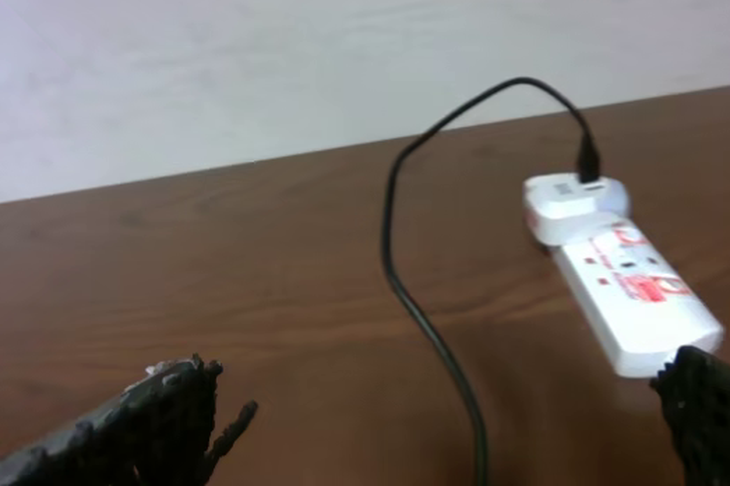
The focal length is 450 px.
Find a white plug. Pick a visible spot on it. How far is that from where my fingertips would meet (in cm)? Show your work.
Where the fingertips would meet: at (427, 399), depth ≈ 9.5 cm
White plug: at (648, 316), depth ≈ 27.0 cm
Forward = object depth - fingertip depth = 27.0 - 9.5 = 17.5 cm
Right of the fingertips ≈ 13.2 cm
Down from the fingertips ≈ 1.5 cm
Straight-line distance = √(forward² + right² + down²) = √(17.5² + 13.2² + 1.5²) = 22.0 cm
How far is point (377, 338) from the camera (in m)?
0.319
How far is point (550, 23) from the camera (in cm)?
54.5
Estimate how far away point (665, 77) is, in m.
0.595
